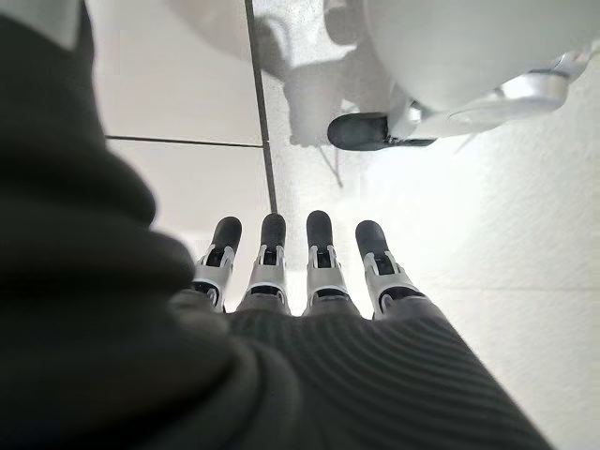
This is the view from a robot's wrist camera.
> If you measured straight from the point at (x=443, y=280) to the point at (x=361, y=108) with a ruler, what would you get?
[A] 100 millimetres
[B] 342 millimetres
[C] 185 millimetres
B
> If you measured straight from the point at (x=199, y=124) to the point at (x=304, y=329) with a ruler, what would you get?
[A] 299 millimetres
[B] 1547 millimetres
[C] 517 millimetres
[D] 894 millimetres
A
> If you measured straight from the point at (x=516, y=292) to the point at (x=402, y=294) with a ruler, what would you get?
[A] 194 millimetres
[B] 535 millimetres
[C] 381 millimetres
[D] 272 millimetres
B
> What's the range from the camera to the point at (x=361, y=108)?
[A] 327 millimetres
[B] 733 millimetres
[C] 1099 millimetres
[D] 490 millimetres
D
> Camera-to-point at (x=484, y=339) range?
[A] 168 millimetres
[B] 289 millimetres
[C] 497 millimetres
C
> How far away from the viewer does the point at (x=443, y=280) sit?
[A] 501 millimetres
[B] 733 millimetres
A
